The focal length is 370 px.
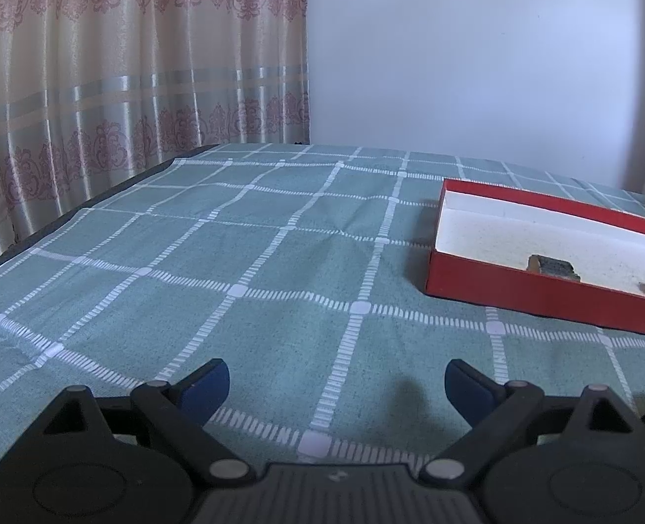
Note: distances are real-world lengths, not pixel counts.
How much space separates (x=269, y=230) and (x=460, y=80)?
0.944m

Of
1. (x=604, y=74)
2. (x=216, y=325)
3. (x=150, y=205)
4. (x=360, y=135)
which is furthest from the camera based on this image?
(x=360, y=135)

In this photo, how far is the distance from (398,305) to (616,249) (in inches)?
10.79

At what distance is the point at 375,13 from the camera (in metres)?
0.999

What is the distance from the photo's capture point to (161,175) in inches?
20.77

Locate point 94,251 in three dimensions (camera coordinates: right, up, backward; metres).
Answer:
(-0.220, 0.012, -0.306)

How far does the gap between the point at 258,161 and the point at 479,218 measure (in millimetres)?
342

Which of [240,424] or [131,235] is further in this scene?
[131,235]

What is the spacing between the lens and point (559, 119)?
2.829ft

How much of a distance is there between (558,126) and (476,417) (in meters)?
1.100

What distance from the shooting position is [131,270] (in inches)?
10.88

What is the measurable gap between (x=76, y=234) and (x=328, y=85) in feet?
3.538

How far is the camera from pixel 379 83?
43.59 inches

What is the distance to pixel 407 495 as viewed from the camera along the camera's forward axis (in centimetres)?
5.2

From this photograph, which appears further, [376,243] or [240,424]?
[376,243]

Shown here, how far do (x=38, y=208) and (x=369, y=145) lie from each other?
1.020m

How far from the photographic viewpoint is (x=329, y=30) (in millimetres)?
1101

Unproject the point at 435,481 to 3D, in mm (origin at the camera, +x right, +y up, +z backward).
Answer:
(20, -39, -55)

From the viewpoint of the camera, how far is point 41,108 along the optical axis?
21.53 inches

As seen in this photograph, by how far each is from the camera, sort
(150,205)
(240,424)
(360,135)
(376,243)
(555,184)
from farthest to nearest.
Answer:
(360,135) → (555,184) → (150,205) → (376,243) → (240,424)

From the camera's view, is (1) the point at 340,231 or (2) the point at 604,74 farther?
(2) the point at 604,74

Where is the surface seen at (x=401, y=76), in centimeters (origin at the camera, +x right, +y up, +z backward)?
(24.6, 59.6, -106.1)

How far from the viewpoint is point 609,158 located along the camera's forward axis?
818 mm
